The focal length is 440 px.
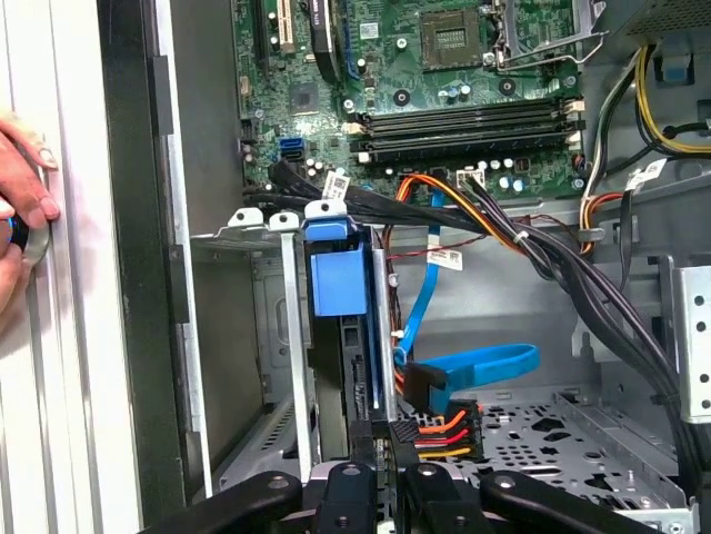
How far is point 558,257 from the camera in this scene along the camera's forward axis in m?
0.254

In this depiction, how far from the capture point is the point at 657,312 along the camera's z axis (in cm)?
31.2

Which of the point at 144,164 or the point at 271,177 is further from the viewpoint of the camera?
the point at 271,177

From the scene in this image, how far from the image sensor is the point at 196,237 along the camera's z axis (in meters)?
0.192

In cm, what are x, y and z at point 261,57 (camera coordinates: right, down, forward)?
(-6.7, -15.7, 32.1)

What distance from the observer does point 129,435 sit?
0.363 meters

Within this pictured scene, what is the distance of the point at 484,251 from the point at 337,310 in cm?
18.9

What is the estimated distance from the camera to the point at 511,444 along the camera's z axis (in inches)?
10.30

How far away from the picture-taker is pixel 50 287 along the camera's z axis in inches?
14.43

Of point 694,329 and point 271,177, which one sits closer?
point 694,329

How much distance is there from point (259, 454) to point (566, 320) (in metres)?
0.241

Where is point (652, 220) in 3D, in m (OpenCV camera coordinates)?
(0.165, -0.028, 0.239)

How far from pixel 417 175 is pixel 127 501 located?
351mm

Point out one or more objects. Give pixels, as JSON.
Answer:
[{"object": "flat blue cable", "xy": [489, 362]}]

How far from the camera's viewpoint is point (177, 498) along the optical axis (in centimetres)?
17.5

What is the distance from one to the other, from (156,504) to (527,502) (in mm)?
148

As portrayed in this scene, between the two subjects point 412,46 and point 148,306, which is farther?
point 412,46

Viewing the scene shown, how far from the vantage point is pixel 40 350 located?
369 millimetres
